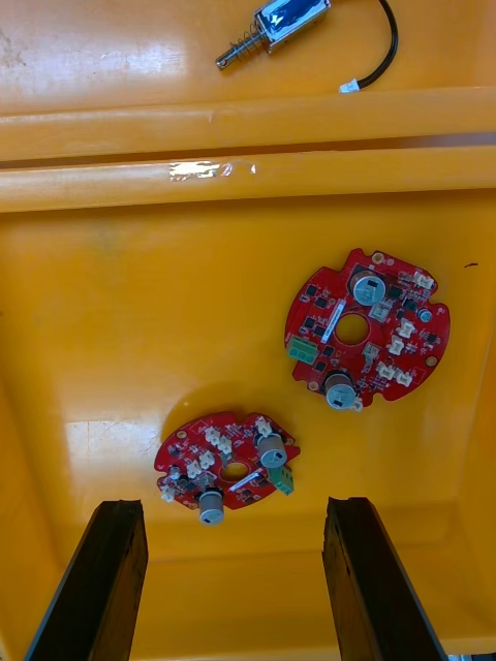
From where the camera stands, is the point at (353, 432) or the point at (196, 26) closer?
the point at (196, 26)
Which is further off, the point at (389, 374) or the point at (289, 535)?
the point at (289, 535)
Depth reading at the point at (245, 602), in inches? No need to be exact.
11 inches
